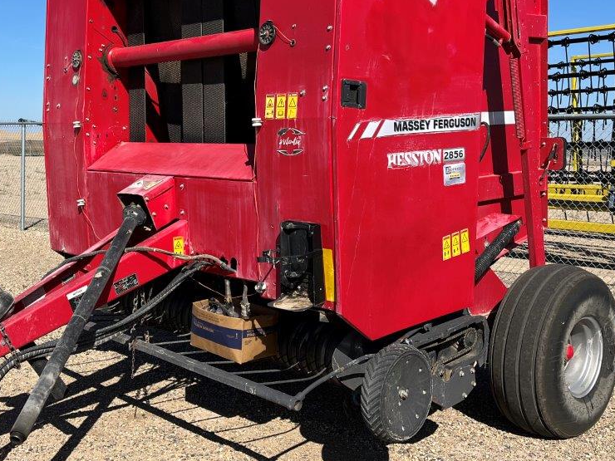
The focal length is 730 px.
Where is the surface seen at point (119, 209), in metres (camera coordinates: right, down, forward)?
(-1.08, -0.12, 4.10)

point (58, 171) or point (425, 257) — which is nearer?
point (425, 257)

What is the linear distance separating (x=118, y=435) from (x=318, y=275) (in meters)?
1.77

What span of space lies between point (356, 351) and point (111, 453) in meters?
1.48

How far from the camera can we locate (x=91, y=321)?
425 cm

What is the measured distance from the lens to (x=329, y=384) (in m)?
4.79

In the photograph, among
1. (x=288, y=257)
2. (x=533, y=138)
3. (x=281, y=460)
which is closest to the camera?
(x=288, y=257)

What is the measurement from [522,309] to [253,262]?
153 cm

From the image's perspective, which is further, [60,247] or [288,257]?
[60,247]

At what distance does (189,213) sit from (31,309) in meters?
0.93

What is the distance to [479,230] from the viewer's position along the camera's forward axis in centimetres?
423

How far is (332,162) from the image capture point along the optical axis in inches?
121

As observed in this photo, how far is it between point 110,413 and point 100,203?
1.30 meters

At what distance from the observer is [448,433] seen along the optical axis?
4.35 meters

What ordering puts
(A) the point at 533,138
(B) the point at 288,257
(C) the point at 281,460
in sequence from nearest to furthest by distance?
(B) the point at 288,257 → (C) the point at 281,460 → (A) the point at 533,138

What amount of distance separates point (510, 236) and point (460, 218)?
2.83 ft

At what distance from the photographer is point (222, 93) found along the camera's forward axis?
4.03m

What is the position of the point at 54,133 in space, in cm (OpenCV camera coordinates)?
(-159, -61, 440)

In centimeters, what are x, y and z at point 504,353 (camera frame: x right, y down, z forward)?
(104, 64, 408)

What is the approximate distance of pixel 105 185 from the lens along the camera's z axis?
13.6 ft

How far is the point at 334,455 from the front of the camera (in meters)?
4.00

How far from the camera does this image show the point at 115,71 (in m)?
4.33

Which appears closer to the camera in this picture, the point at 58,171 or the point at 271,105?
the point at 271,105
